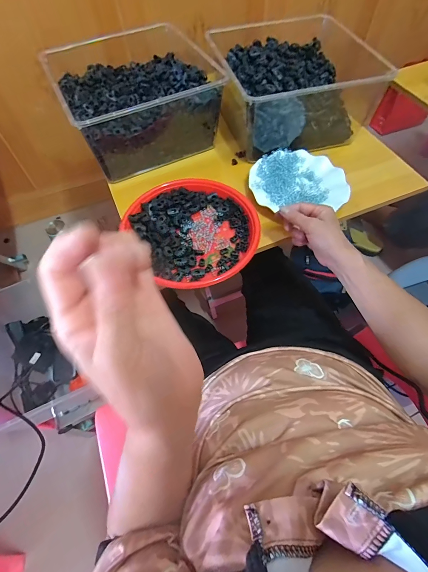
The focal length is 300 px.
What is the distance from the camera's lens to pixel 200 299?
41.43 inches

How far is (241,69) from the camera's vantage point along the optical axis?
612 mm

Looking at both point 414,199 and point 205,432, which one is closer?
point 205,432

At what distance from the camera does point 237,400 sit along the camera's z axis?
0.371m

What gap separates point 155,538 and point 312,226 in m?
0.415

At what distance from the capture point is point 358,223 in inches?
44.09

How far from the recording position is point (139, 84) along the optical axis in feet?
2.025

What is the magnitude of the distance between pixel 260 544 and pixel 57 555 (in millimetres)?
875

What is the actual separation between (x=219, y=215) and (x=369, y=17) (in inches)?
45.39

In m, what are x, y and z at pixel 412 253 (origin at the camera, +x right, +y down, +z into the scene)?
(0.672, -0.109, 1.015)

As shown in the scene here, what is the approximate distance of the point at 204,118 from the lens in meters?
0.609

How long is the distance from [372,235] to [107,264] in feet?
3.927

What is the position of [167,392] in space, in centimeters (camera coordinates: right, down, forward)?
(-2.6, 5.9, 16.7)

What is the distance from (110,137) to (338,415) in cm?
57.0

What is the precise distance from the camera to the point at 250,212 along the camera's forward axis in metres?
0.541

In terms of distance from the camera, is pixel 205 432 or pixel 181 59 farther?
pixel 181 59

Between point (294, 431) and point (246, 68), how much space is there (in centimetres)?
66.4

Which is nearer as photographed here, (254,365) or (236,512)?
(236,512)

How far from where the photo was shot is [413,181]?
0.638 m

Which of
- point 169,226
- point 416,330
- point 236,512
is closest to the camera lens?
point 236,512

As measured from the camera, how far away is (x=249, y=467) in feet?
0.891

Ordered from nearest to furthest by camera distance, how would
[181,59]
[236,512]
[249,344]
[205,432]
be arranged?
[236,512] → [205,432] → [249,344] → [181,59]

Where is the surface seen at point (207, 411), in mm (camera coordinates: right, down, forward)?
(-9, 164, 394)
